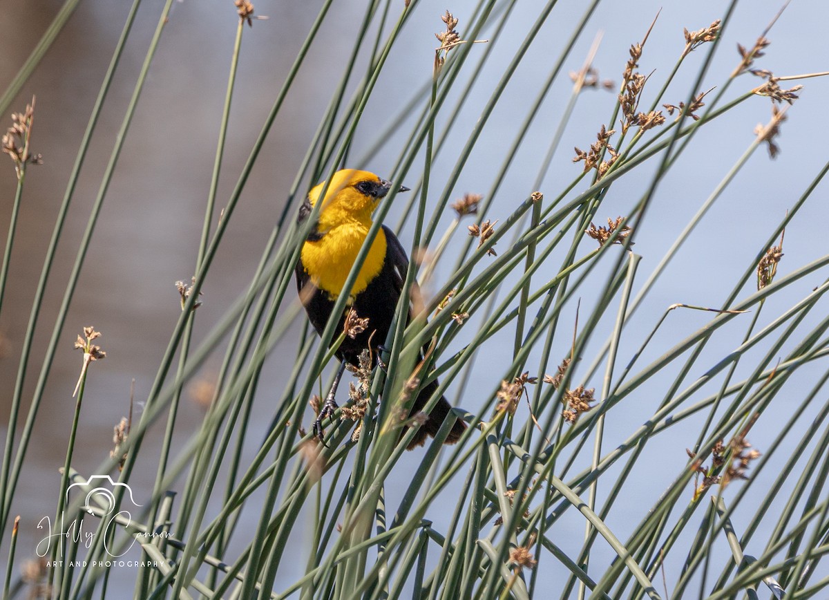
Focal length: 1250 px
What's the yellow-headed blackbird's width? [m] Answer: 0.080 m
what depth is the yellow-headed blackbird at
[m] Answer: 0.890 m
